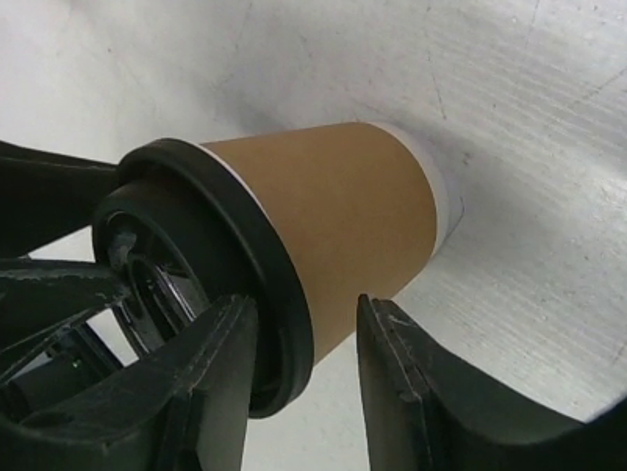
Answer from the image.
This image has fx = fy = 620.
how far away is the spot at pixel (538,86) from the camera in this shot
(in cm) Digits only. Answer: 18.7
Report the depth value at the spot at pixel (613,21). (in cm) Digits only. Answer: 16.6
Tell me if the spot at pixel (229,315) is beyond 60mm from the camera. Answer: yes
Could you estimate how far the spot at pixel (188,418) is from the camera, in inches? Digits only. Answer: 3.4
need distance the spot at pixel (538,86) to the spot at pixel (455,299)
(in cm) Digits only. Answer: 8.9
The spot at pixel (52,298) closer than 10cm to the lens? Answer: no
